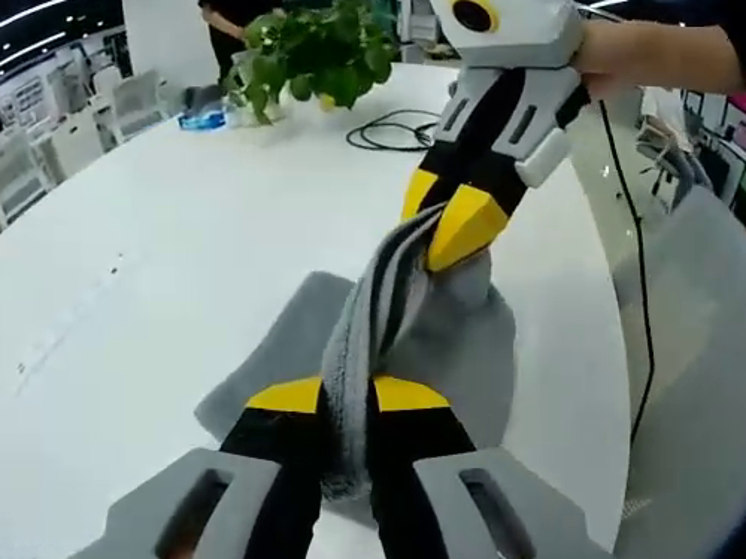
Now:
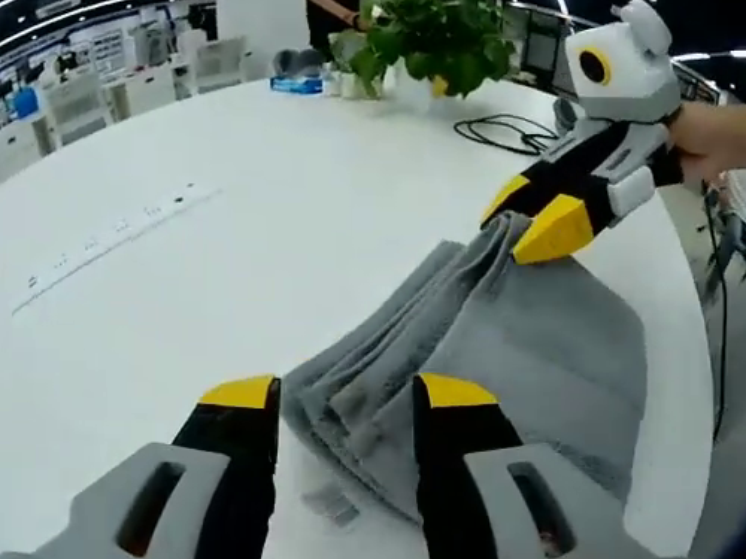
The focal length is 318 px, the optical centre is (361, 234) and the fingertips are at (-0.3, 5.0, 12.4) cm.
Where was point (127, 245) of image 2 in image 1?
[89, 316]
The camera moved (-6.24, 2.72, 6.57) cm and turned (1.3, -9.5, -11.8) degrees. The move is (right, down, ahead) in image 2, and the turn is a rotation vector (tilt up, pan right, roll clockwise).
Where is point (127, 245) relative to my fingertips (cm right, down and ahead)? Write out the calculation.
In image 1: (89, 316)
Lens distortion: too large to triangulate
Depth by eye ≈ 25.1 cm
Right of the camera ≈ -23.1 cm
Down from the camera ≈ 1.1 cm
Offset = (right, down, depth) - fingertips = (-23.1, 1.1, 25.1) - (-0.3, 5.0, 12.4) = (-22.8, -3.9, 12.7) cm
Would the fingertips close on that exact spot? no
